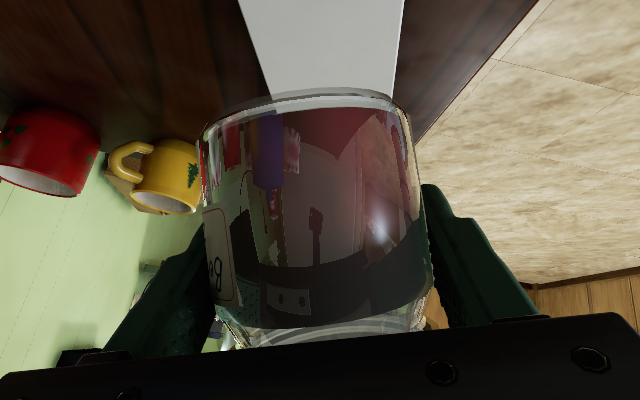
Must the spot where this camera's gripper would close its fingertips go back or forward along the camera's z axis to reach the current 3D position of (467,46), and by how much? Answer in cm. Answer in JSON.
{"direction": "forward", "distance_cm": 4.5}

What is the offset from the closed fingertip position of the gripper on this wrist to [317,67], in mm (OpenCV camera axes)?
(-2, -76, 36)

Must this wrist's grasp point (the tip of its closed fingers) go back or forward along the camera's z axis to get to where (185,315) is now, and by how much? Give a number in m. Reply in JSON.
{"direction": "back", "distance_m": 0.047}

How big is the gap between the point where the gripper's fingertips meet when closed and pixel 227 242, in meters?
0.06

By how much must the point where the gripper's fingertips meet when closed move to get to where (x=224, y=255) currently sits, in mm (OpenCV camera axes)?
(-28, 7, -47)

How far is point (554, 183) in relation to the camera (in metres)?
1.90

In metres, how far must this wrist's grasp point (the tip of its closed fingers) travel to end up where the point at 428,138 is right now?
1.64

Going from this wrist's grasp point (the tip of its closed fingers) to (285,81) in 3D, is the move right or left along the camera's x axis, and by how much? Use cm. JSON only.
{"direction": "left", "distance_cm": 2.0}

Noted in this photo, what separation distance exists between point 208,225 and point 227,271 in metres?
0.02

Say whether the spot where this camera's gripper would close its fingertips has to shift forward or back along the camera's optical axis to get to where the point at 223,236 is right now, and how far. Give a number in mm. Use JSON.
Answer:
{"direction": "back", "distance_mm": 48}

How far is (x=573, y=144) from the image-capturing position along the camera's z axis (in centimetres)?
156.8

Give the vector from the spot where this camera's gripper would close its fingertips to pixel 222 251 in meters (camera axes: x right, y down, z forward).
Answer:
(-0.028, 0.006, -0.047)

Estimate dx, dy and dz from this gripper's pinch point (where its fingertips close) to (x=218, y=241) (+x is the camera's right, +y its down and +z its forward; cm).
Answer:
(-3.0, 0.4, -4.6)

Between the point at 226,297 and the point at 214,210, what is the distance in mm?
25

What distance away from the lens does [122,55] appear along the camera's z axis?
0.25 meters

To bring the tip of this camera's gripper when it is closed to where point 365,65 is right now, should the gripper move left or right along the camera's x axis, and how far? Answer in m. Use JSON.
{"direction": "right", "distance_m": 0.022}

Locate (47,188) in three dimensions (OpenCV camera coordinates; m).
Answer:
(-0.265, -0.011, 0.361)

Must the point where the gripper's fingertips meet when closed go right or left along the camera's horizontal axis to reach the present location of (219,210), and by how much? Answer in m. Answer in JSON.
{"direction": "left", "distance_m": 0.029}

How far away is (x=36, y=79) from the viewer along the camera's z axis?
288 millimetres
